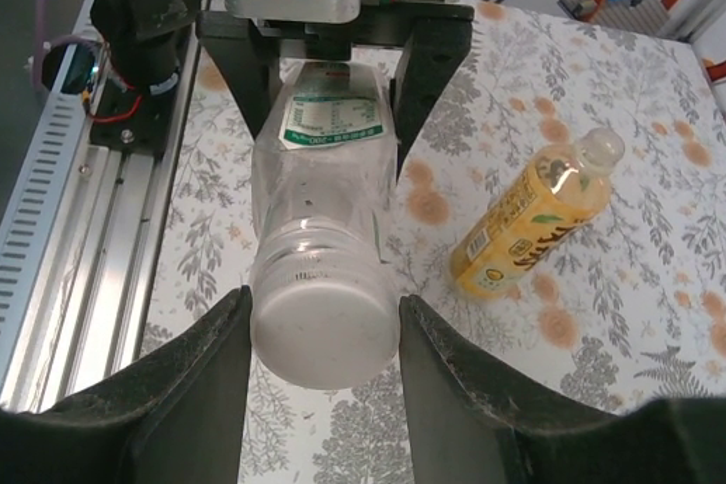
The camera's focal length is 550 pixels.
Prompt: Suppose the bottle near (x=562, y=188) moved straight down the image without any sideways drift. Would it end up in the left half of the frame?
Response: no

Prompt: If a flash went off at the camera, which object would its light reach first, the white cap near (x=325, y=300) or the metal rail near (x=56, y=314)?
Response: the white cap

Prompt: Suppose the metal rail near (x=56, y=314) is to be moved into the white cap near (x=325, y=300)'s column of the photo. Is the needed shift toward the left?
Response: no

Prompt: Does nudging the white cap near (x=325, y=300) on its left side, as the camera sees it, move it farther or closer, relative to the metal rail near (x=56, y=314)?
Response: farther

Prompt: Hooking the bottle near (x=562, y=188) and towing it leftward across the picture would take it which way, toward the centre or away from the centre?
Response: toward the centre

